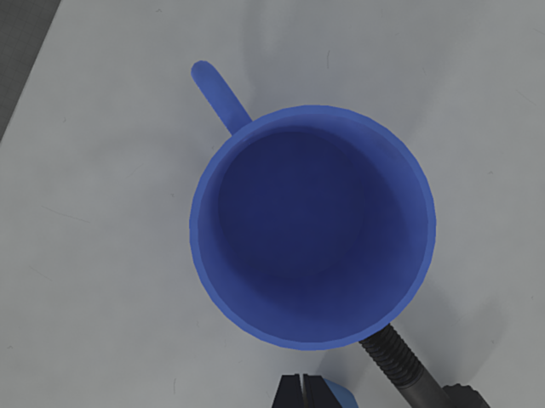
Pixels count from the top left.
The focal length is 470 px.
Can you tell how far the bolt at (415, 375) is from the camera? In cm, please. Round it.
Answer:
Roughly 25 cm from the viewpoint.
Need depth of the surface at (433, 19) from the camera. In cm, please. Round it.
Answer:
26 cm or so.
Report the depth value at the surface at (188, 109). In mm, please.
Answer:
Approximately 260 mm.
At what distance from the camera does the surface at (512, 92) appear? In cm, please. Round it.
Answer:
Looks like 27 cm.
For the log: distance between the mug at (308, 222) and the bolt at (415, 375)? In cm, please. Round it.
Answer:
Roughly 10 cm.
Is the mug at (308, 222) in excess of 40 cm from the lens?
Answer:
no
